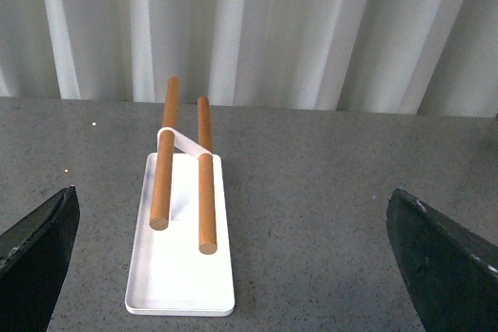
Question: L/R offset to the white tray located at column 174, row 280 from the tips in centimeters?
Answer: 3.0 cm left

Question: Before grasping, in my camera's picture, do I need to go up or down to point straight at the white tray?
Answer: Down

Question: How far in front of the tool tip does the white tray sit along the tool axis, ignoring sideways offset in centimeters?
Answer: 17.9 cm

